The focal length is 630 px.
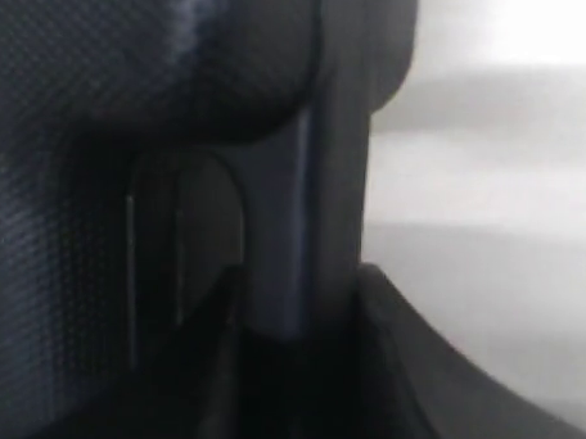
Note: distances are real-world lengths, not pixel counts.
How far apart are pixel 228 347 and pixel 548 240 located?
0.353 feet

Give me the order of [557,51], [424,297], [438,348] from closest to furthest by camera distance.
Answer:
1. [438,348]
2. [557,51]
3. [424,297]

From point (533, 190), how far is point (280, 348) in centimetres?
9.7

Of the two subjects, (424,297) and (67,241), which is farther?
(424,297)

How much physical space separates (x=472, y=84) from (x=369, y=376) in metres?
0.094

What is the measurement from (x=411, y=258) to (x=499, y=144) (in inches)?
1.58

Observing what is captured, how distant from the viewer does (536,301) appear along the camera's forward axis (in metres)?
0.171

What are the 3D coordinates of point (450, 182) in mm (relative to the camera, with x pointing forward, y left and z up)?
(173, -43, 10)

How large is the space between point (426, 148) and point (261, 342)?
0.094 metres

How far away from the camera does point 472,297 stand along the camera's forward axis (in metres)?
0.178

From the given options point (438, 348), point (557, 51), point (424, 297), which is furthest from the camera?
point (424, 297)

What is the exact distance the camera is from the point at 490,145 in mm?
166

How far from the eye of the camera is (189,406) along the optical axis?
7.1cm

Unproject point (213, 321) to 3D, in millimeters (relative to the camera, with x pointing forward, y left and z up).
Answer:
(94, 12, -15)

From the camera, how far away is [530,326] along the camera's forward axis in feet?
0.568

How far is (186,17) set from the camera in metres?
0.070

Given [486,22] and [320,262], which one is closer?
[320,262]

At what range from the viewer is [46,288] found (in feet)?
0.292

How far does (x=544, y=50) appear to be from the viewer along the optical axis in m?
0.156

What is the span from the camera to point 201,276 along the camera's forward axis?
0.111m

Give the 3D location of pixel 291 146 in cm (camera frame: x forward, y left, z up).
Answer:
(8.9, 0.0, 1.0)

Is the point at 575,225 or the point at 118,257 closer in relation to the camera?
the point at 118,257

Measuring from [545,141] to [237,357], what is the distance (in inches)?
4.11
